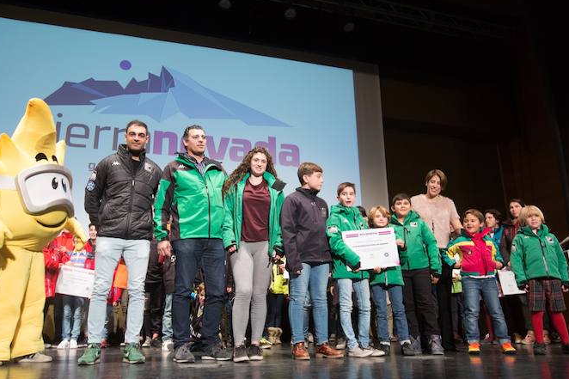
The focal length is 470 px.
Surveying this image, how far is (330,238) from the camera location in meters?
3.91

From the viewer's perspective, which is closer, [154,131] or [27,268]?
[27,268]

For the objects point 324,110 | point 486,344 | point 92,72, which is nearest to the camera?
point 486,344

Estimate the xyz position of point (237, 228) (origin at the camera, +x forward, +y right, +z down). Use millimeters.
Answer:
(3519, -356, 292)

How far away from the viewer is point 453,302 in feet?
20.7

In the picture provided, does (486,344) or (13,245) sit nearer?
(13,245)

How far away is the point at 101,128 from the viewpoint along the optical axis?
6258 millimetres

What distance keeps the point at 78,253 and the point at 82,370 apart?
2.72 meters

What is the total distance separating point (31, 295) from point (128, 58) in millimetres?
4462

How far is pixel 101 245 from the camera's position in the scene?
3.24 meters

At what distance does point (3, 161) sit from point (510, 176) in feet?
32.9

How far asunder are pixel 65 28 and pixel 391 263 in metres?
5.61

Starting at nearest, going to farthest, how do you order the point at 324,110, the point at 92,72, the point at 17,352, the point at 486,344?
the point at 17,352 < the point at 486,344 < the point at 92,72 < the point at 324,110

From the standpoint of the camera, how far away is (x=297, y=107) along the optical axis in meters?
7.48

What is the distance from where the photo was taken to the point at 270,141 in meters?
7.10

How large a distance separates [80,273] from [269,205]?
260 centimetres

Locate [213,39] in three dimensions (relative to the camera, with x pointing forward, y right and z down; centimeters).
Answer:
(749, -114, -242)

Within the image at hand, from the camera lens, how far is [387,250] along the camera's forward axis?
4031mm

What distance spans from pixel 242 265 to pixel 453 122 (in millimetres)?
7693

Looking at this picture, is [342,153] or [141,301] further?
[342,153]

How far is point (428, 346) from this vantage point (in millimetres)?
4101

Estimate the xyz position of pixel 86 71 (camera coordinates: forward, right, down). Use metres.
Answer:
(6.43, -2.77, -1.64)

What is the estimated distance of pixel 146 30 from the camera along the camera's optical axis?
23.2 ft
